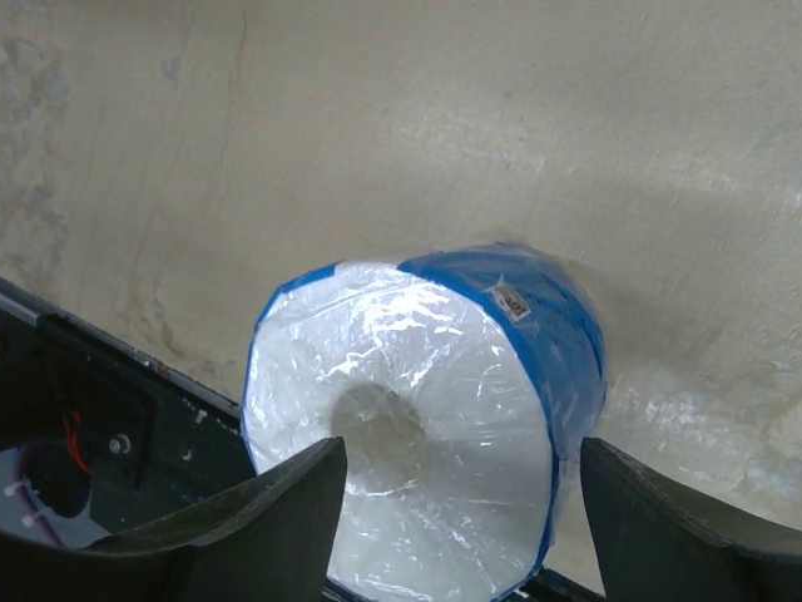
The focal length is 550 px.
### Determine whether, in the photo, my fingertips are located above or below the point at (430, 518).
Above.

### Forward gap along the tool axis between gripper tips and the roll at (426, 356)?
0.7 inches forward.

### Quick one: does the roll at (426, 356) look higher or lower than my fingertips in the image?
Higher.

